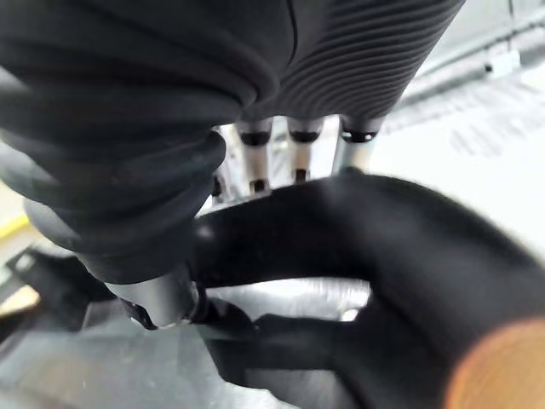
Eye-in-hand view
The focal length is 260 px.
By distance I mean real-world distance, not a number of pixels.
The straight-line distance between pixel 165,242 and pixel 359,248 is 6.1 cm.
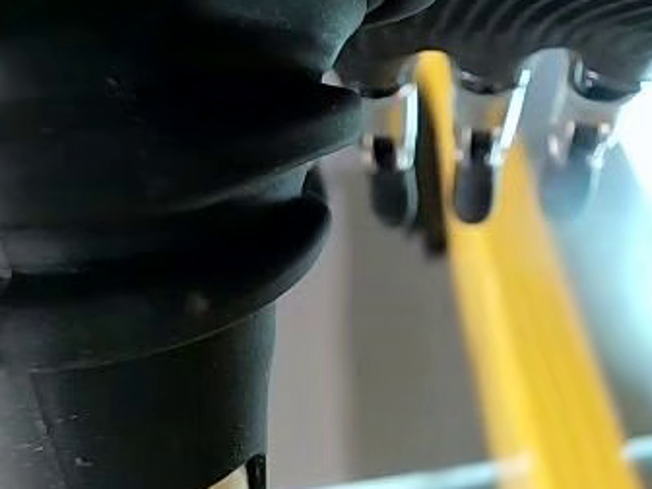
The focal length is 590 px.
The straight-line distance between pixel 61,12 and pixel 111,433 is 4.0 cm.
